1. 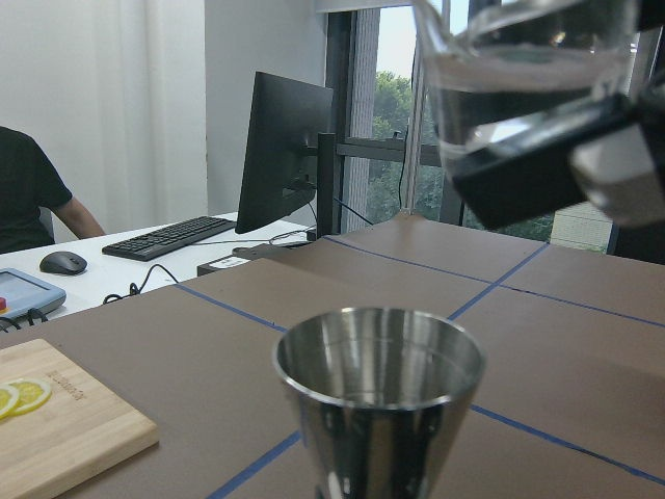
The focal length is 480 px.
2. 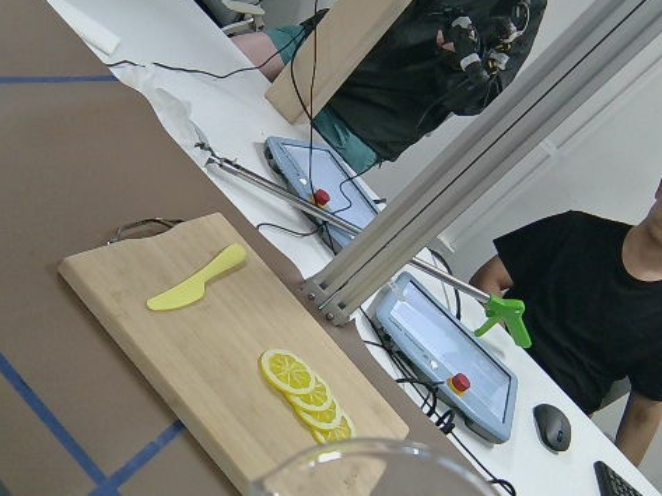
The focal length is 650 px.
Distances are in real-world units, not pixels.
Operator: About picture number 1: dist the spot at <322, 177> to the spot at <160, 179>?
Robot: Approximately 1648 millimetres.
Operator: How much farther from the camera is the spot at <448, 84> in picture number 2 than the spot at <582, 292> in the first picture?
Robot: 726 millimetres.
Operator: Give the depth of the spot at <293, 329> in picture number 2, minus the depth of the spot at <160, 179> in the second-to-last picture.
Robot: -1871 millimetres.
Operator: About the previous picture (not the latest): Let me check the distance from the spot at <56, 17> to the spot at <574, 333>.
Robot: Approximately 2647 millimetres.
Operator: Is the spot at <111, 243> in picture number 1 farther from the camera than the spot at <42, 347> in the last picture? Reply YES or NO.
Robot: YES.
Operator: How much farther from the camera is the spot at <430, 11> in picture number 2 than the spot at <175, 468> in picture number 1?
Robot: 1070 millimetres.
